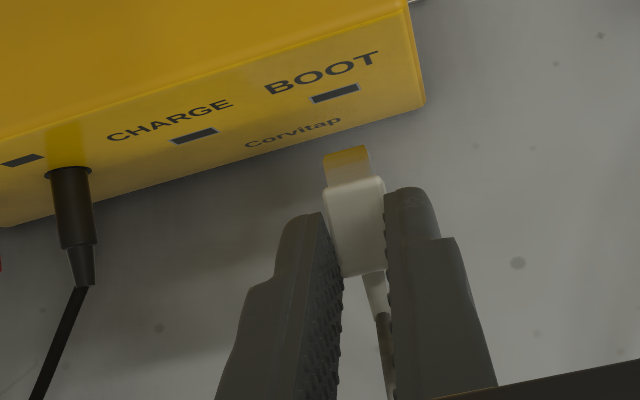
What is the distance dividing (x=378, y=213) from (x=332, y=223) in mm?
12

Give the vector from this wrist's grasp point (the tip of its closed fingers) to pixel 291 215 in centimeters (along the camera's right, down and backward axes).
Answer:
(-2.1, -0.4, -5.9)

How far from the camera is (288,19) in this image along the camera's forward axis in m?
0.137

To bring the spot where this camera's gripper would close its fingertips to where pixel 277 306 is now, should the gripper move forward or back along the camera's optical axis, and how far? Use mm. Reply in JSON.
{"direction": "back", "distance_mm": 39}

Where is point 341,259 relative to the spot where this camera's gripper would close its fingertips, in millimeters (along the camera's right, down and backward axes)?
(-6, 6, 2)

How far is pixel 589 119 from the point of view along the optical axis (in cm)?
19.6

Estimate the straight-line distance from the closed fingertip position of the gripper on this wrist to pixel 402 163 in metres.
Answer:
0.059

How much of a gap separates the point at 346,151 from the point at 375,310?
0.042 metres

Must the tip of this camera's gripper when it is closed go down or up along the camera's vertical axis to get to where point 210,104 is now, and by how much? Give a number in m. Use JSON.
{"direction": "up", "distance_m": 0.034}

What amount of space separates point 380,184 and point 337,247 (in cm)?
1.9

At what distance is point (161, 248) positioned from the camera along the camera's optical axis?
0.736 feet

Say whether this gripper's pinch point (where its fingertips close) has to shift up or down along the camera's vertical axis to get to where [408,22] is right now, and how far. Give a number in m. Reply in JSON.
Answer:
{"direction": "up", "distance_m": 0.050}

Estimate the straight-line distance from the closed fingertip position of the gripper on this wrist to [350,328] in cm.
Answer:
6.0

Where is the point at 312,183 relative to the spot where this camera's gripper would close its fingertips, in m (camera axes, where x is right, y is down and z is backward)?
(-0.014, -0.015, -0.059)

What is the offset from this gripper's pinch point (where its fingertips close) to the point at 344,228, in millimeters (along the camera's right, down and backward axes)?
(-5, -2, 1)

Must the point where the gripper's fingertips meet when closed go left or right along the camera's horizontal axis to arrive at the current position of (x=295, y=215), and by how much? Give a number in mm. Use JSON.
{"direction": "left", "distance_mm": 20}

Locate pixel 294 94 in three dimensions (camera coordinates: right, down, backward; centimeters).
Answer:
(-0.7, -2.9, -16.7)

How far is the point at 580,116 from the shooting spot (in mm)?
197

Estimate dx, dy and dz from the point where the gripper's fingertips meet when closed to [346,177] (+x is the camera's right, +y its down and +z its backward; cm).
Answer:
(-0.4, -1.5, -0.2)

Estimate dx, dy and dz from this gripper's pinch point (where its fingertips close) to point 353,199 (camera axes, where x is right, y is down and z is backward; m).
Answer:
(-0.002, -0.009, 0.001)
